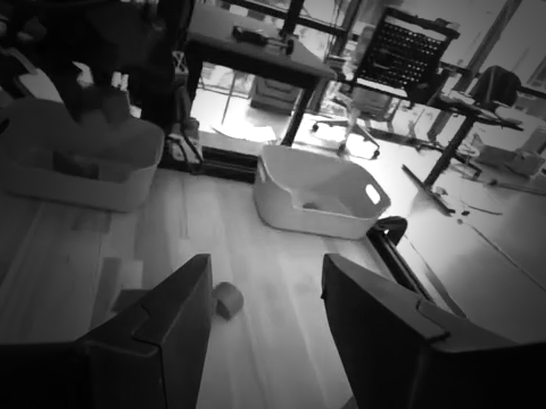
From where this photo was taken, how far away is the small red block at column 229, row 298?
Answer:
The range from the camera to the small red block at column 229, row 298 is 395mm.
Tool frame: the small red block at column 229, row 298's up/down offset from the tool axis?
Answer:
On the wrist cam picture, the small red block at column 229, row 298 is away from where the fingers aim, vertically, by 175mm down.
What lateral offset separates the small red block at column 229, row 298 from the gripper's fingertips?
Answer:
The TCP must translate sideways to align with the small red block at column 229, row 298, by 19mm to the left.
